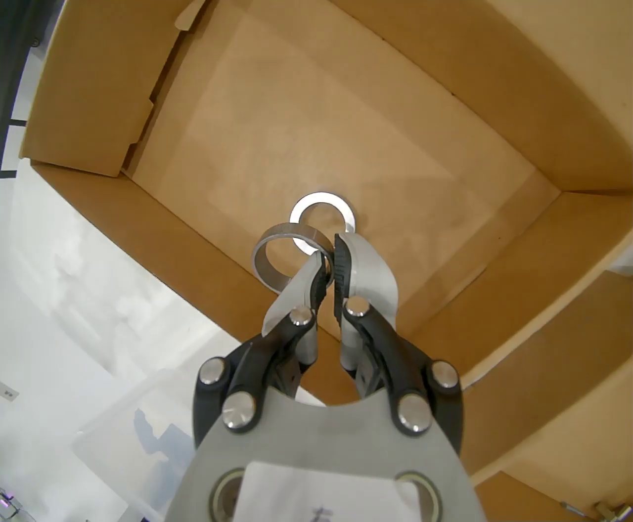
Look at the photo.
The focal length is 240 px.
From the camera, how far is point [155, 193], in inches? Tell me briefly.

The camera sees point [155, 193] at a depth of 8.2 inches.

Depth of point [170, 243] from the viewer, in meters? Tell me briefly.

In camera coordinates, point [170, 243] has a depth of 0.180 meters.

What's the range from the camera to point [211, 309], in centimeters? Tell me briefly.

In this image, the depth of point [211, 309] is roughly 15.9 centimeters.

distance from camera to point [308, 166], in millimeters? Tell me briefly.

The distance from the camera to point [308, 166] is 180 millimeters.

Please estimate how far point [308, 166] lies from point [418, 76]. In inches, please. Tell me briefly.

The distance separating point [308, 166] and point [418, 76] is roughly 3.7 inches.

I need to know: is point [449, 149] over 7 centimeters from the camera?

Yes

